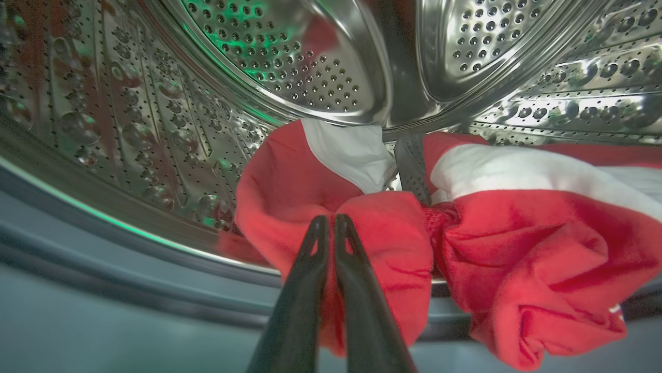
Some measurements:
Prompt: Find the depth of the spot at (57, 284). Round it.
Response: 10 cm

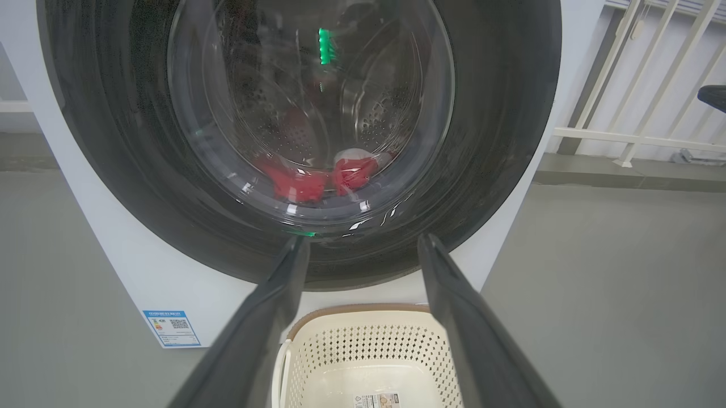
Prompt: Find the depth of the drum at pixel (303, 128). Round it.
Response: 40 cm

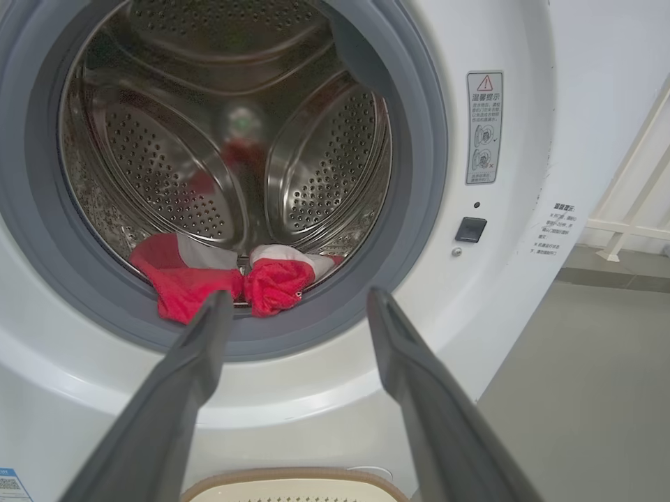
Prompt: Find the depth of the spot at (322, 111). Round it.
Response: 58 cm

